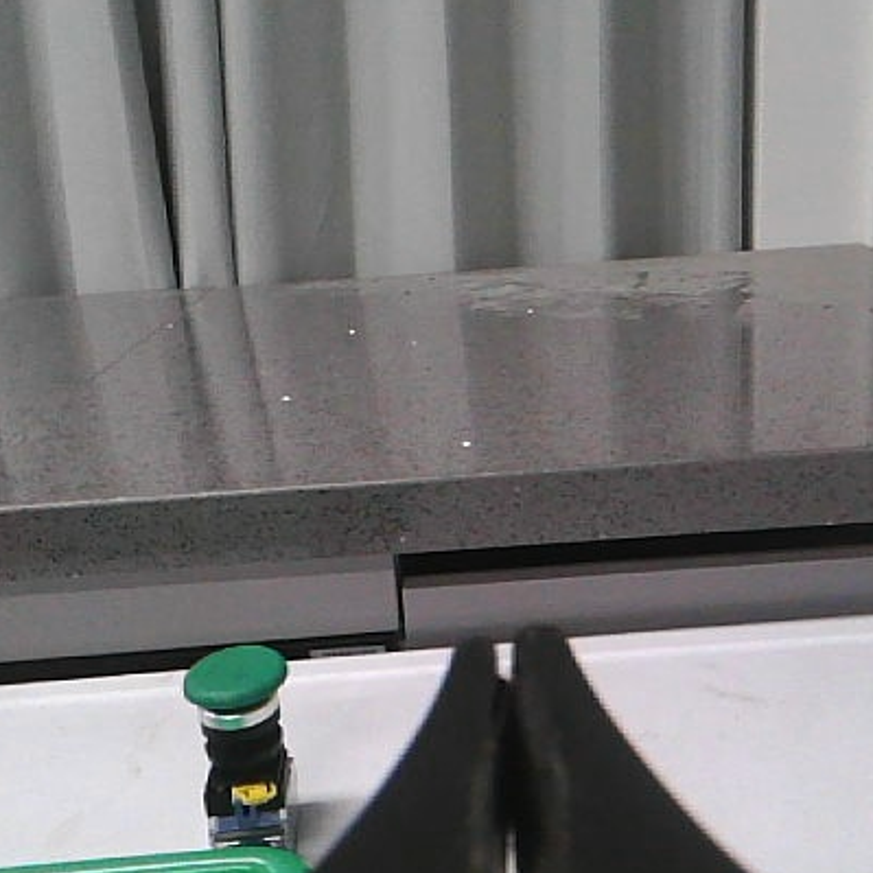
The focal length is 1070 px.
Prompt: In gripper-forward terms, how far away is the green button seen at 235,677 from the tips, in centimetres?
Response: 24.4 cm.

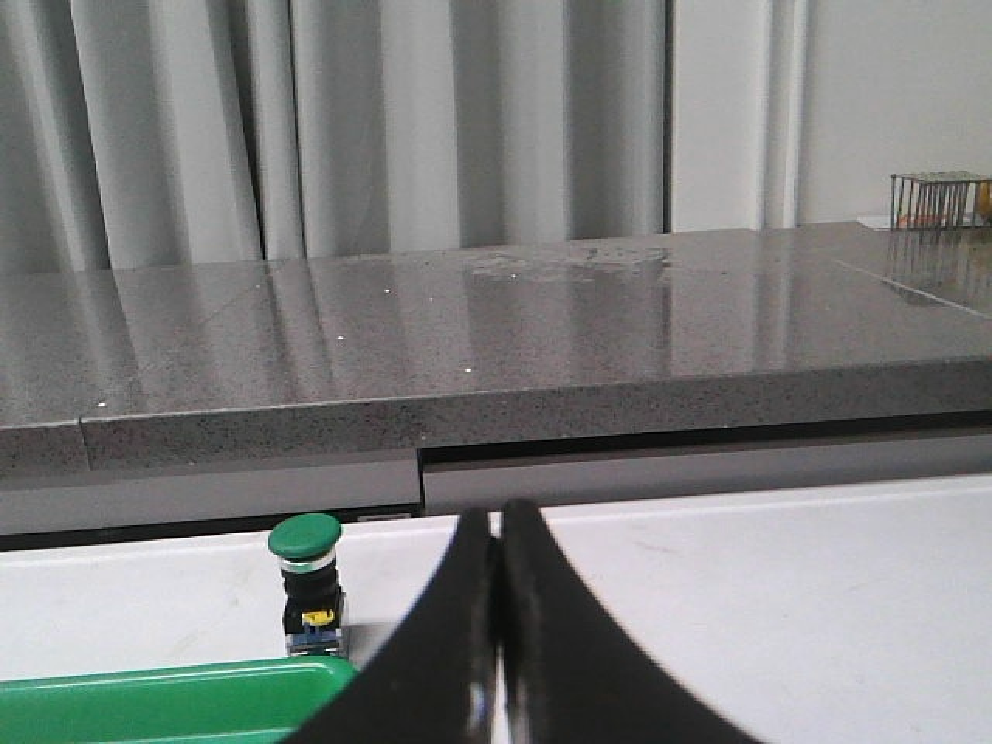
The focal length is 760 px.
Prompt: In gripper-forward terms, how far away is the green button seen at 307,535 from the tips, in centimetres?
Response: 24.2 cm.

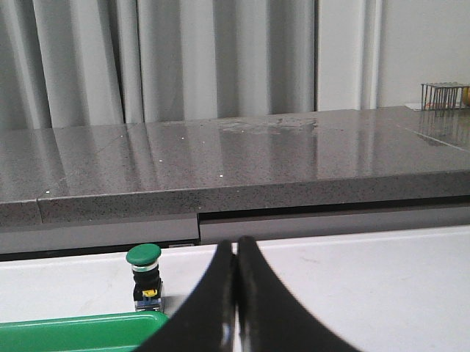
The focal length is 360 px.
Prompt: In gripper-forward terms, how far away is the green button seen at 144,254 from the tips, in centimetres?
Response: 24.3 cm.

